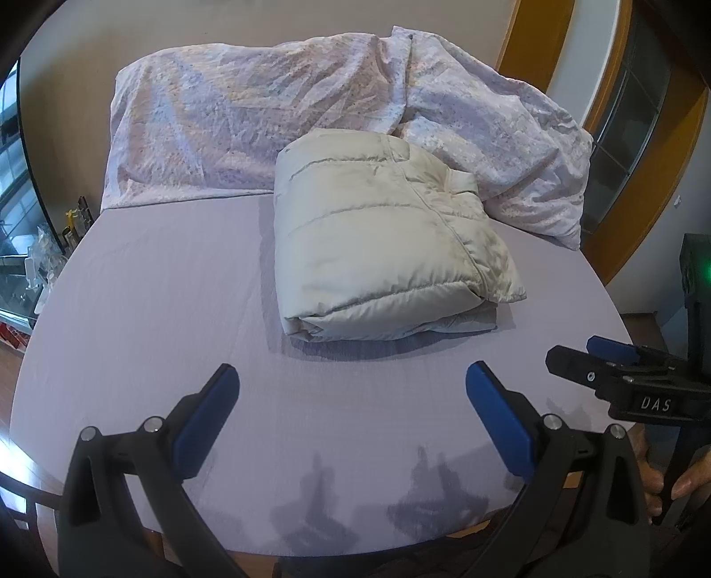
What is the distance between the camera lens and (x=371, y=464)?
0.690 feet

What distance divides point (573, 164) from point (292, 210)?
2.283 ft

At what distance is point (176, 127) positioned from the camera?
34.4cm

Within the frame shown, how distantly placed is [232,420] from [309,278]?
0.490 ft

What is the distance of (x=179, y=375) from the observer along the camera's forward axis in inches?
8.82

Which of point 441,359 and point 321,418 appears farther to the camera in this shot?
point 441,359

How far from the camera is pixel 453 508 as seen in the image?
0.19m

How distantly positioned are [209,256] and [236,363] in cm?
16.2

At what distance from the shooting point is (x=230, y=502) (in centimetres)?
16.1

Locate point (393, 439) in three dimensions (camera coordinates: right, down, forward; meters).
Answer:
(0.038, 0.140, 0.229)

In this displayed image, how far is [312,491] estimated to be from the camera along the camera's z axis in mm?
186

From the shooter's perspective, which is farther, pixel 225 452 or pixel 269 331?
pixel 269 331

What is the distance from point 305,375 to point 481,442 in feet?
0.65

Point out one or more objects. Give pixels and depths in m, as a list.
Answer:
- crumpled duvet (249, 115): 0.358 m
- lavender sheet (156, 311): 0.261 m

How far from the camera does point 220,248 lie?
0.34m

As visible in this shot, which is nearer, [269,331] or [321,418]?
[321,418]

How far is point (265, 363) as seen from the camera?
10.10 inches

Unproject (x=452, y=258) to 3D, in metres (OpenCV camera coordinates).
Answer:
(0.092, -0.031, 0.245)
